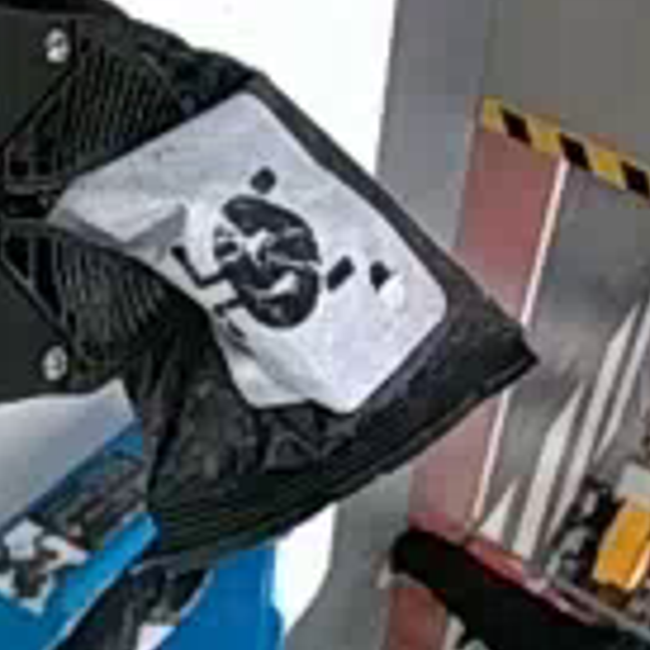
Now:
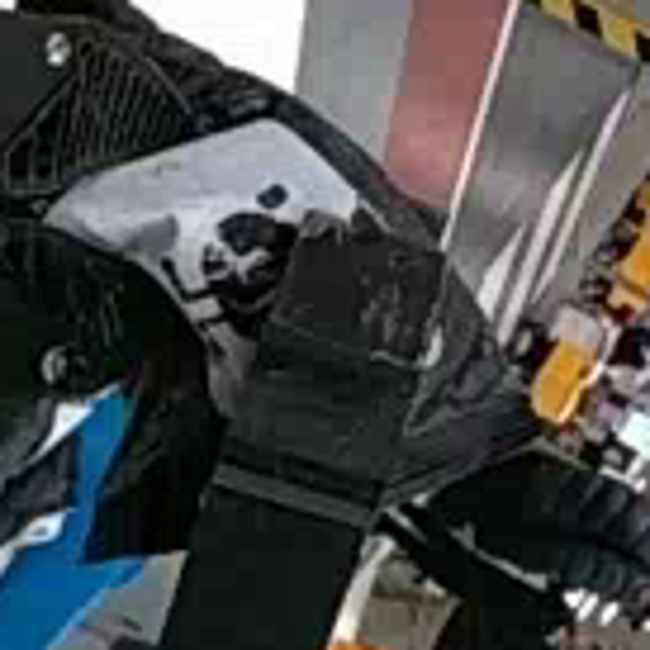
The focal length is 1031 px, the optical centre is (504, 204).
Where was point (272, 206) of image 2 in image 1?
moved
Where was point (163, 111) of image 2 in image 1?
on the gripper
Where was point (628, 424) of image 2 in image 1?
out of view
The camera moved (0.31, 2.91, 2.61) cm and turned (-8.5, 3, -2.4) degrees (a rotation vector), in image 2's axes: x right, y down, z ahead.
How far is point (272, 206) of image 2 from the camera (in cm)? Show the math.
Match in image 1: it moved, so can't triangulate
Estimated depth ~ 20.4 cm
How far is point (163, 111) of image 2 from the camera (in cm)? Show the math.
Match in image 1: it moves with the camera, so can't triangulate
Estimated depth ~ 21.0 cm
